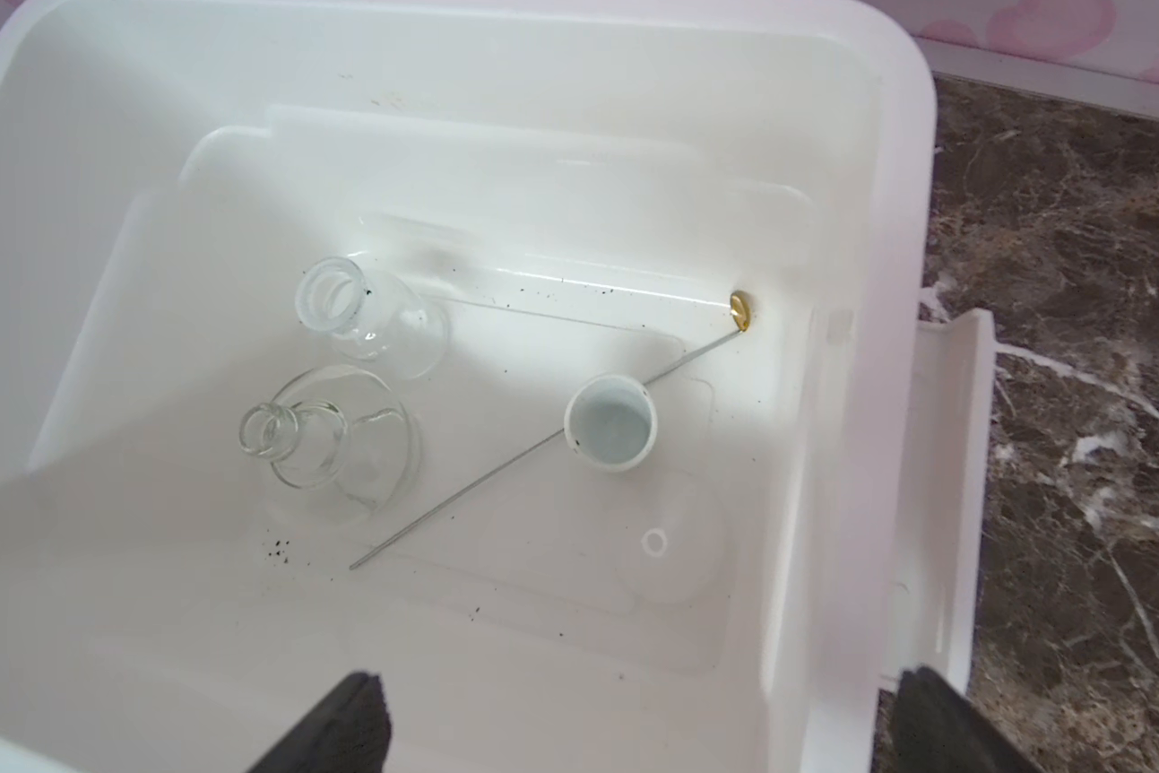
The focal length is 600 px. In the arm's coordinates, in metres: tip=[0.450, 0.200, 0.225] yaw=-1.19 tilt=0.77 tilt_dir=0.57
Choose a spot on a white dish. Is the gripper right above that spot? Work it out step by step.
White dish: at (611, 423)
Spot straight below the gripper: (706, 598)
Gap right in the image ≈ -0.041 m
Gap up in the image ≈ 0.078 m
Image right, in the arm's axes = (cos(yaw), sin(yaw)) = (cos(-1.19), sin(-1.19)) = (0.372, -0.928)
Image up, in the arm's axes = (-sin(yaw), cos(yaw)) = (0.928, 0.372)
Move = gap right × image right + gap up × image up = -0.041 × (0.372, -0.928) + 0.078 × (0.928, 0.372) = (0.057, 0.067) m
New position = tip + move = (0.450, 0.200) + (0.057, 0.067) = (0.507, 0.267) m
Length of the move = √(0.057² + 0.067²) = 0.088 m
Lined up (within 0.02 m)? 0.088 ≥ 0.02, so no
